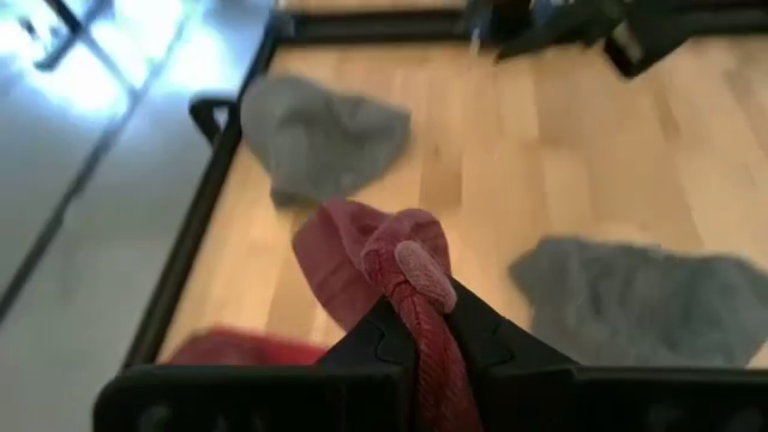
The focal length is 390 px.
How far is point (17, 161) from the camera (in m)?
1.799
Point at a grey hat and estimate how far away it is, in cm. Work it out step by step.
Location: (327, 137)
Edge pixels: (247, 143), (408, 133)
Span in the image = sqrt((408 - 247)**2 + (143 - 133)**2) = 161 px
Actual span ~ 20.4 cm
Depth = focal length * actual span / span in the image = 390 * 20.4 / 161 = 49.4 cm
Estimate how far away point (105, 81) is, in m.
2.082
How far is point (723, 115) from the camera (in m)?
0.450
